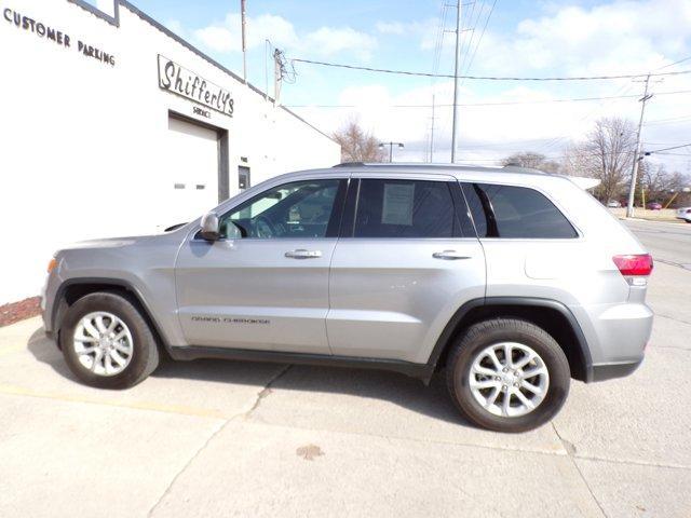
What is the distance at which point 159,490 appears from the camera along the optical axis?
2.49 metres

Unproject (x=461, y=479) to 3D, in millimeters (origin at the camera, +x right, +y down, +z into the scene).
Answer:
(661, 1258, 2633)

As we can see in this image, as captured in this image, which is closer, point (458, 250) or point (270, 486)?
point (270, 486)

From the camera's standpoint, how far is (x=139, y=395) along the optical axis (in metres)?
3.57

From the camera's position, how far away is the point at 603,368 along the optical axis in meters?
3.02

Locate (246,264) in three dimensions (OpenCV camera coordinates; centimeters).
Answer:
(-72, 4, 335)

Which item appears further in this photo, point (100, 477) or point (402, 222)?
point (402, 222)

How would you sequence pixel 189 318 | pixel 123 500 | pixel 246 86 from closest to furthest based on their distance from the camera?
pixel 123 500 → pixel 189 318 → pixel 246 86

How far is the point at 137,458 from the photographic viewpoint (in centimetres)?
277

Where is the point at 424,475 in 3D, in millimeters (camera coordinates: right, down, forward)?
(458, 1248, 2664)

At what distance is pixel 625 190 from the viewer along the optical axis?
70.9 metres

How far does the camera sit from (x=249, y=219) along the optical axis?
11.9ft

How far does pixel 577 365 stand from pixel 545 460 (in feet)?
2.20

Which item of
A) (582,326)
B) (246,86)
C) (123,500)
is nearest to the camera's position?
(123,500)

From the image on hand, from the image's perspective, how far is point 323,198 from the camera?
3473mm

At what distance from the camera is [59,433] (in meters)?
3.02

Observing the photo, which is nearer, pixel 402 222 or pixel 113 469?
pixel 113 469

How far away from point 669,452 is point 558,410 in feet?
2.24

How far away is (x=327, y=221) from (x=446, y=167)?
0.95m

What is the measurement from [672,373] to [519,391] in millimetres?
2110

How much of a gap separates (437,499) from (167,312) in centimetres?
229

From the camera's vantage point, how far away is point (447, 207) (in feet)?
10.6

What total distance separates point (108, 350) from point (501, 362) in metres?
2.95
